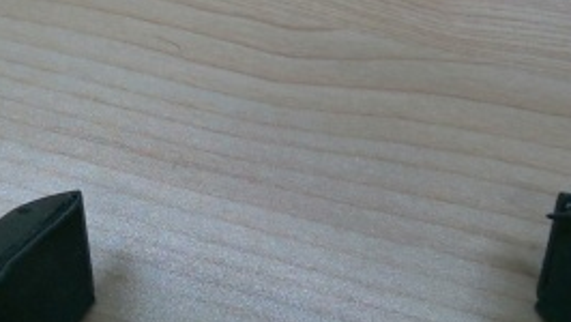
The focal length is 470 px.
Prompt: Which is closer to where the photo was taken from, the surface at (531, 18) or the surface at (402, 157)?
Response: The surface at (402, 157)

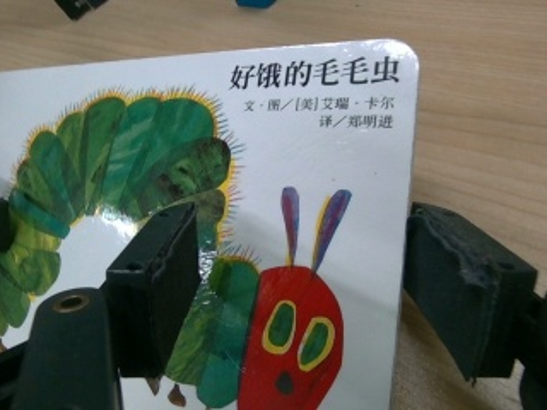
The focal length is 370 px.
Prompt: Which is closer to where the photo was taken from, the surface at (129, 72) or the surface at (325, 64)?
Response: The surface at (325, 64)

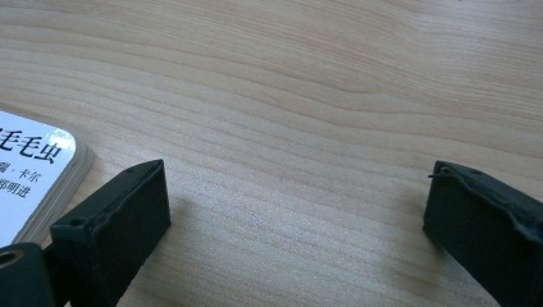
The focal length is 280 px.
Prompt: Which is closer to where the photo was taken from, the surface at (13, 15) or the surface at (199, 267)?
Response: The surface at (199, 267)

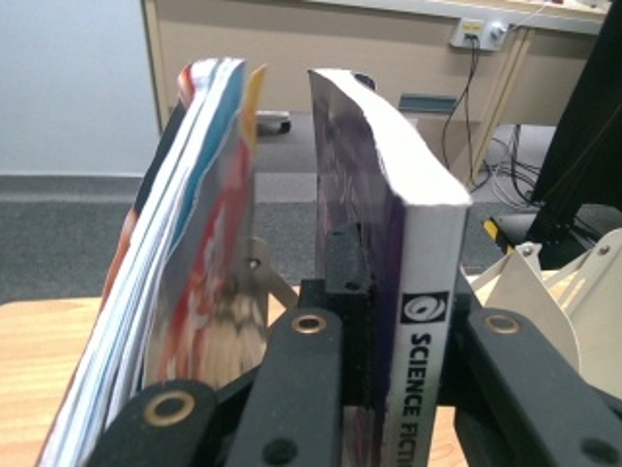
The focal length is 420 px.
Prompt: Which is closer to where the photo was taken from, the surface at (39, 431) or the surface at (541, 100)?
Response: The surface at (39, 431)

